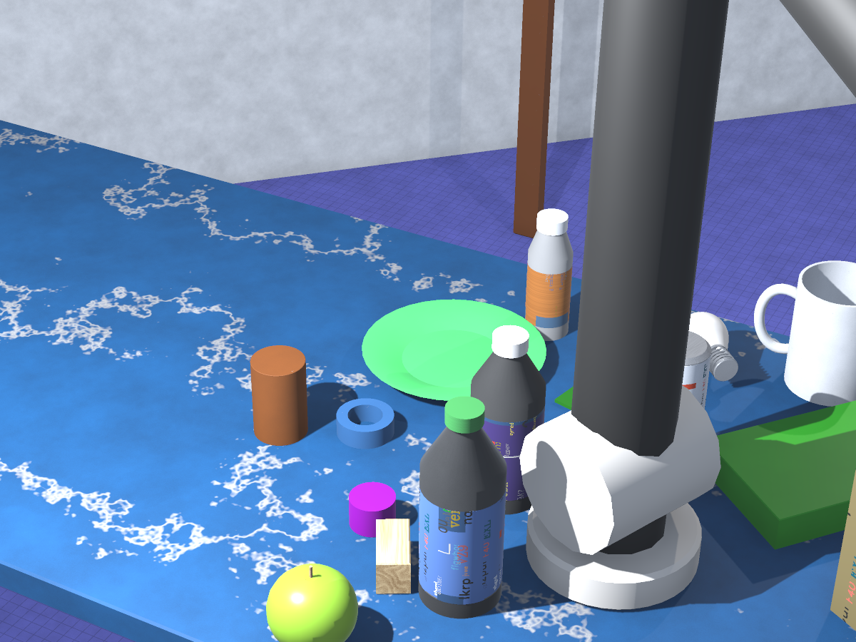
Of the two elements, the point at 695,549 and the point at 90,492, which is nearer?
the point at 695,549

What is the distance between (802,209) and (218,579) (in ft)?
8.672

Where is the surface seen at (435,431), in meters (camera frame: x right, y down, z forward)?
(0.007, 0.101, 1.559)

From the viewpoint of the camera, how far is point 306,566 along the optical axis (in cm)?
130.6

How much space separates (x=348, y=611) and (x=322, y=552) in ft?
0.433

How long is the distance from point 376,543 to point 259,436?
21.3 cm

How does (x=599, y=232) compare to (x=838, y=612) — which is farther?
(x=838, y=612)

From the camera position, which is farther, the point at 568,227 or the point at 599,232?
the point at 568,227

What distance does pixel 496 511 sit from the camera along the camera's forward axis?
1306 mm

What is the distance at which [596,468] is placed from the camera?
1291mm

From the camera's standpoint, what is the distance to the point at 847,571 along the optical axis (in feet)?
4.360

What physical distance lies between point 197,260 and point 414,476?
436 mm

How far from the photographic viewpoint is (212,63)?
12.122 ft

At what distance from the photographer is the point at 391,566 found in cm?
135.6

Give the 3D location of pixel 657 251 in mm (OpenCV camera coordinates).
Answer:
(162, -49, 1210)

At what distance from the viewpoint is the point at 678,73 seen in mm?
1135

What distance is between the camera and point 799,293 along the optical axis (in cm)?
157.6
